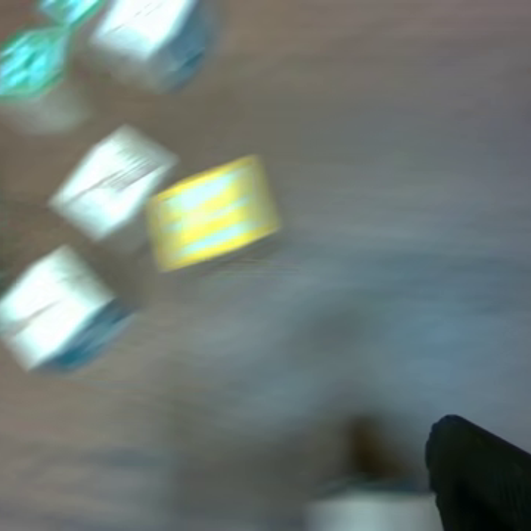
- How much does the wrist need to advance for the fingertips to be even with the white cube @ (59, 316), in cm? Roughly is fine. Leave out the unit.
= 7
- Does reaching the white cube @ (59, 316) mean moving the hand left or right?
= left
